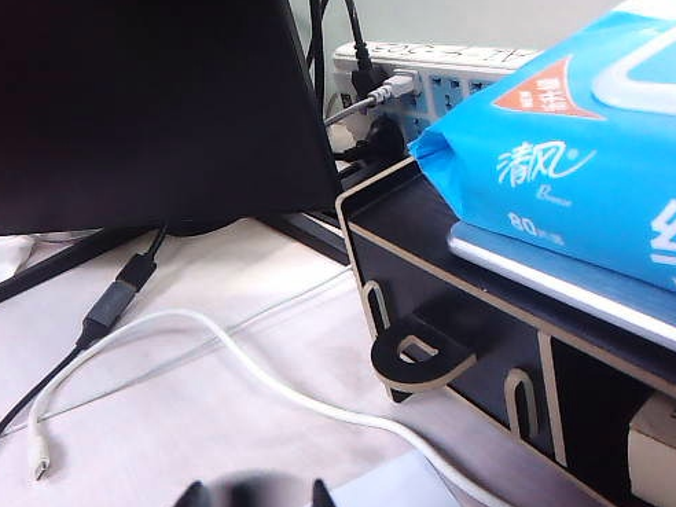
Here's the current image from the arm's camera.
How much distance lies between pixel x=533, y=80 and pixel x=511, y=290, point to point (cm)?
Answer: 6.8 cm.
For this image, determine the depth of pixel x=139, y=451. Give it in cm.
Answer: 34.0 cm.
Judging from the image, how far is pixel x=261, y=180 from pixel x=127, y=346 (cm)?
Answer: 14.8 cm.
Work out how far pixel x=127, y=346 is from the camera's viewpoint. Give it in cm.
Answer: 43.1 cm.
